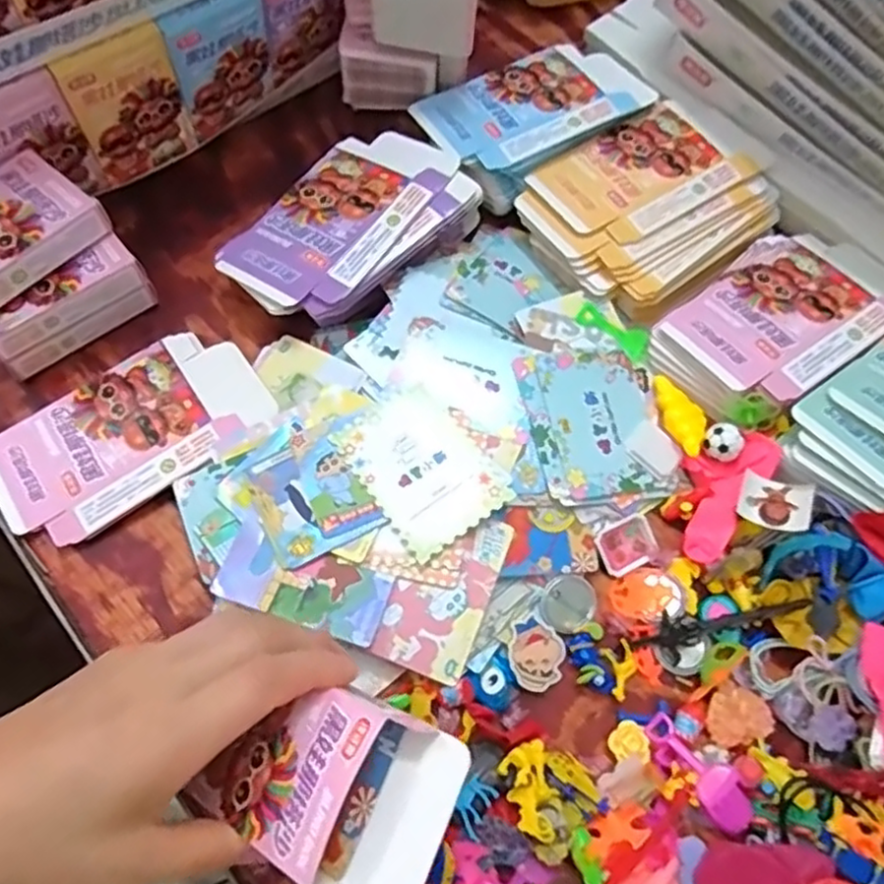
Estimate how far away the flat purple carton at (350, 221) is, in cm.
43.7
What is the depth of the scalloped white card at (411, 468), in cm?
38.4
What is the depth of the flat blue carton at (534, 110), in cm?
47.6
